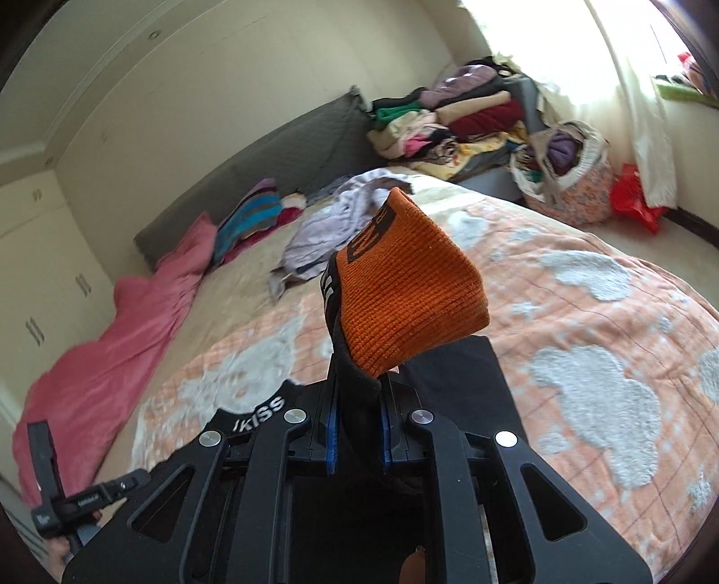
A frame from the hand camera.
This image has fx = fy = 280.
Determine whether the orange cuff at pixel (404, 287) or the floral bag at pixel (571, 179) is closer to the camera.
The orange cuff.

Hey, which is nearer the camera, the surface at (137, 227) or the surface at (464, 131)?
The surface at (464, 131).

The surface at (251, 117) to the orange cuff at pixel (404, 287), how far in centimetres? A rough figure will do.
232 cm.

